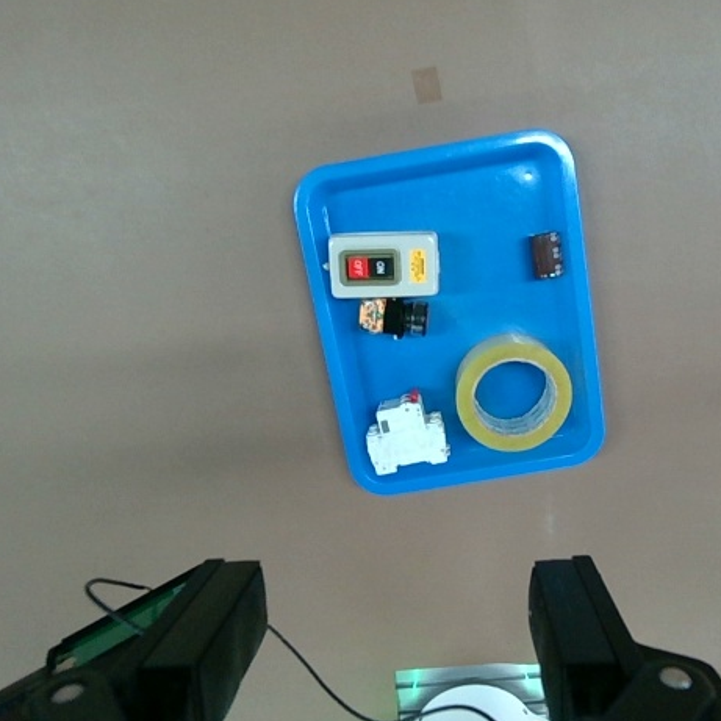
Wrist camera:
Give the depth of the blue tray seen at <449, 182> relative to the camera.
[A] 223.4 cm [B] 114.4 cm [C] 58.6 cm
C
Width across the blue tray seen at <449, 182>, please.
[A] 15.7 cm [B] 26.4 cm [C] 9.4 cm [D] 44.3 cm
B
